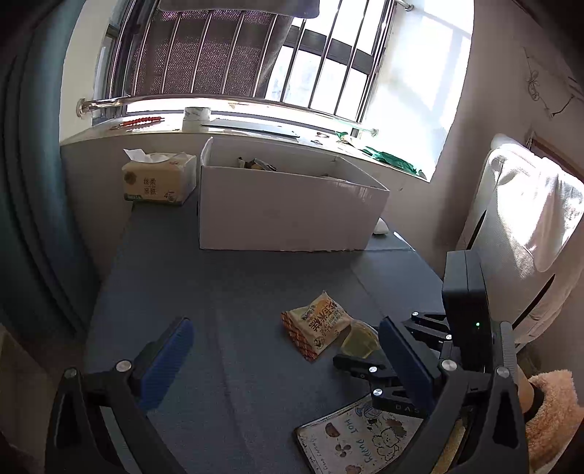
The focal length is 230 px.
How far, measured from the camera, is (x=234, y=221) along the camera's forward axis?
28.6 cm

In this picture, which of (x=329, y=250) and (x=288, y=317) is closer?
(x=288, y=317)

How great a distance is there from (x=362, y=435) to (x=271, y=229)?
0.271 meters

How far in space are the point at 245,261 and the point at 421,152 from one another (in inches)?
32.26

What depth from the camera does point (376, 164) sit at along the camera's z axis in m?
0.600

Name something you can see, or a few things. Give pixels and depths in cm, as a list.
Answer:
- white cardboard box [288,208]: 29.6 cm
- packet [316,325]: 22.5 cm
- cup [360,341]: 21.0 cm
- illustrated notebook [361,438]: 13.6 cm
- tissue pack [159,179]: 33.9 cm

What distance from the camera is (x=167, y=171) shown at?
0.334 metres

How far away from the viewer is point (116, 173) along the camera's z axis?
1.300 feet

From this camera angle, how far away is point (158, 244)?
286 millimetres

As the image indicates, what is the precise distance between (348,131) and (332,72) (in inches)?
15.47

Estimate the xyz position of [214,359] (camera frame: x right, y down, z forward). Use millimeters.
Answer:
(-68, 99, 183)

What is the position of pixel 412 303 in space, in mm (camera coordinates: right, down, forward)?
(196, 81, 309)

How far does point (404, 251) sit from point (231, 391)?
42.6cm

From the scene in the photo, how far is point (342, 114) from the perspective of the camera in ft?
3.013

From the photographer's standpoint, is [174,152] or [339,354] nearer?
[339,354]

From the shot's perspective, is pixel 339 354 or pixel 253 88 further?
pixel 253 88

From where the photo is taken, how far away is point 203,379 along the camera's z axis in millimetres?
165

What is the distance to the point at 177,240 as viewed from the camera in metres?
0.303
